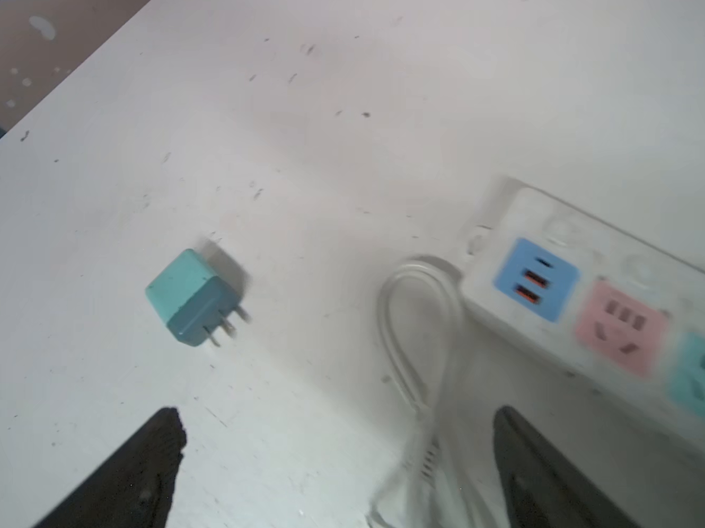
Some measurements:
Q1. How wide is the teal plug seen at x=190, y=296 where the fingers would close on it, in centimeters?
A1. I'd estimate 5.0 cm.

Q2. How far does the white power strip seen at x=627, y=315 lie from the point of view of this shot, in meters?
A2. It's about 0.181 m away.

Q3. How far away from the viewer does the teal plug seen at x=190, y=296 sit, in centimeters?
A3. I'd say 22.4 cm.

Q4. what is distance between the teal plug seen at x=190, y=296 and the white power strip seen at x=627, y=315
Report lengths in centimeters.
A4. About 24.3 cm apart.

